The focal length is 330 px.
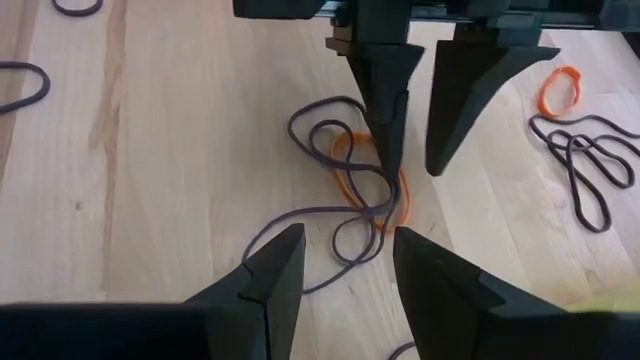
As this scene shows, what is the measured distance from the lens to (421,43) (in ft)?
0.887

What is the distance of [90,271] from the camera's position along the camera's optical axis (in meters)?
0.148

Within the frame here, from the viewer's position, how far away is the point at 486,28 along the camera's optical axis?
14.9cm

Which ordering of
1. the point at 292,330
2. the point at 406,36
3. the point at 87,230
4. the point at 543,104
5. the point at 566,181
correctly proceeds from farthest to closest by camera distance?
the point at 543,104
the point at 566,181
the point at 87,230
the point at 406,36
the point at 292,330

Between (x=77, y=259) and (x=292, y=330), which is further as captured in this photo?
(x=77, y=259)

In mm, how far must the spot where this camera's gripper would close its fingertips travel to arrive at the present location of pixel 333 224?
77

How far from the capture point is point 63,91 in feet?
0.588

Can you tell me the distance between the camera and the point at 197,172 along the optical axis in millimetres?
179

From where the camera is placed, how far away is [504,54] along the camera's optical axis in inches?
5.48

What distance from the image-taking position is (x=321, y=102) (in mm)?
218

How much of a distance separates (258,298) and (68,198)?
151mm

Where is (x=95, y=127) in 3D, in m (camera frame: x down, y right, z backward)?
(-0.029, -0.124, -0.175)

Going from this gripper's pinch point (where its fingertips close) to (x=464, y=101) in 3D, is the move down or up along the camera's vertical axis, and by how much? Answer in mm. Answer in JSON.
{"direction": "up", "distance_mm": 58}

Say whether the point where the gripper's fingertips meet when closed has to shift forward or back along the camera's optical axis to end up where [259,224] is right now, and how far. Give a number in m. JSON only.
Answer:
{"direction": "forward", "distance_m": 0.067}

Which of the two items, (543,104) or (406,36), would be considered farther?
(543,104)

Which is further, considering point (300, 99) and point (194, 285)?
point (300, 99)

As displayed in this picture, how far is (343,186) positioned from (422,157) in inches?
2.53

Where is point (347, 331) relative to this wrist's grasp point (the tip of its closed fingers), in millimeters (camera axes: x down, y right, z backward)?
(58, 2, -55)

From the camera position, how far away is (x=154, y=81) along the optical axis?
19.6 cm

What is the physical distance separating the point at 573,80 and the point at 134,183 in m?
0.373

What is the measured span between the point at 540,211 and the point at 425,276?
194mm

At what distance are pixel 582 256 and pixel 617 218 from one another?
0.055 metres

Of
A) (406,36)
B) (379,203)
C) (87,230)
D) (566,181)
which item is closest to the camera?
(406,36)

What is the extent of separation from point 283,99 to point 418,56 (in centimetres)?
10.1

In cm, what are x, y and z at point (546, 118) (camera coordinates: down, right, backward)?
(-5.3, 18.6, -26.9)

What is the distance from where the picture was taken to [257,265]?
0.241 feet

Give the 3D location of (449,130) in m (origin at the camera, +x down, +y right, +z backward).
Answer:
(-0.027, 0.066, -0.170)
